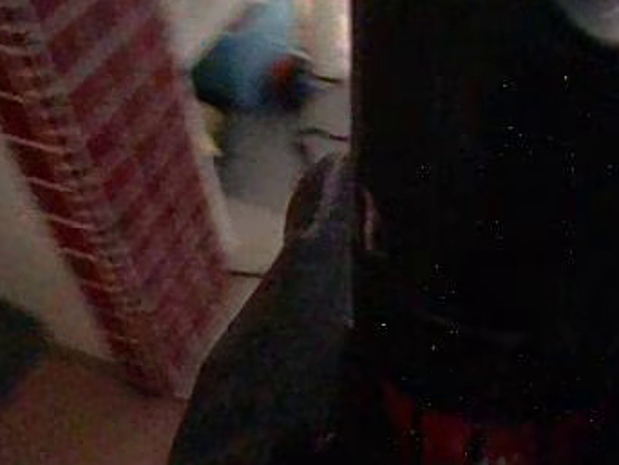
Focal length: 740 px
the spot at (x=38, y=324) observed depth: 888 mm
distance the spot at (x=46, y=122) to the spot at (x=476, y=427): 520 mm
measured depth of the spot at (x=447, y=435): 62 mm
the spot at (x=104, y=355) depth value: 875 mm
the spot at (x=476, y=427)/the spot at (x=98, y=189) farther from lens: The spot at (x=98, y=189)
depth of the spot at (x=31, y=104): 522 mm
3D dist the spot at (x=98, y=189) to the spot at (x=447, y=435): 577 mm
